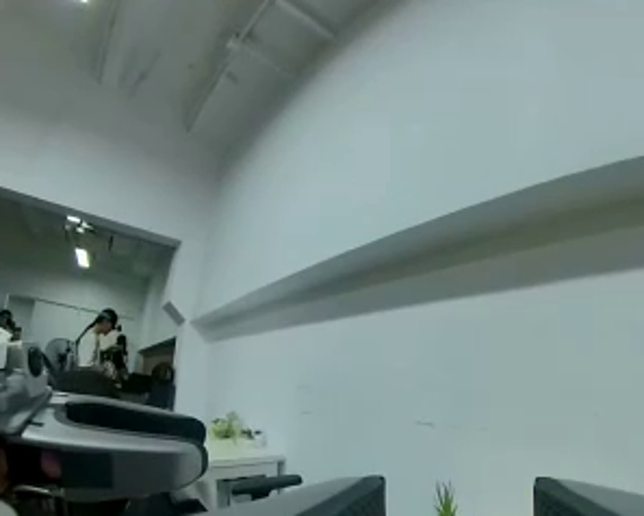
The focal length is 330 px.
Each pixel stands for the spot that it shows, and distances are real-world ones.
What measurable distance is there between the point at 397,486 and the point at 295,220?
1.103m

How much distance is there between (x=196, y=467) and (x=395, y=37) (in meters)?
1.638

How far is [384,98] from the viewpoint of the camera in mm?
1204

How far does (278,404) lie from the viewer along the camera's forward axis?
4.984 ft

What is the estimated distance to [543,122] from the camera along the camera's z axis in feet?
1.941

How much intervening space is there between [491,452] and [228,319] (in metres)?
2.117

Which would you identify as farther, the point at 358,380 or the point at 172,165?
the point at 172,165

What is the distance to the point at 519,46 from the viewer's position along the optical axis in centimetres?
73.0

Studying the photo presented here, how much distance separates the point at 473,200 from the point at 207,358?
2622 mm

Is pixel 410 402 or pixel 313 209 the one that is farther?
pixel 313 209

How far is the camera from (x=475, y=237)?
0.813 meters

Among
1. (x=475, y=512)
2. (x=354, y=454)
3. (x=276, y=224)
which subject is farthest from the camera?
(x=276, y=224)

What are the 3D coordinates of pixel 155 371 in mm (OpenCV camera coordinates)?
(-1520, 923, 2891)

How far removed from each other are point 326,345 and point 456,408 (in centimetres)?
65.6

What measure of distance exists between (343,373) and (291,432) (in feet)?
1.499

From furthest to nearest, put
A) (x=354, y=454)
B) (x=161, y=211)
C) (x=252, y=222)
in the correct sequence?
(x=161, y=211) → (x=252, y=222) → (x=354, y=454)

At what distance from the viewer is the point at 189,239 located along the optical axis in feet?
10.162

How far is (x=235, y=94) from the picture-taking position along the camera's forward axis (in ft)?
9.324

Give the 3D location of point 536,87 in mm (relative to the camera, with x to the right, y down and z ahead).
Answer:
(461, -431, 636)

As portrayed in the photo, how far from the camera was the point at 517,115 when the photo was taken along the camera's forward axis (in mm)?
657

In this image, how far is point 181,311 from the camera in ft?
9.385

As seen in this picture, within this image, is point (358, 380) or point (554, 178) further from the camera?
point (358, 380)

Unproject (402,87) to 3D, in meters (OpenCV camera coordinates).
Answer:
(0.247, -0.618, 1.131)
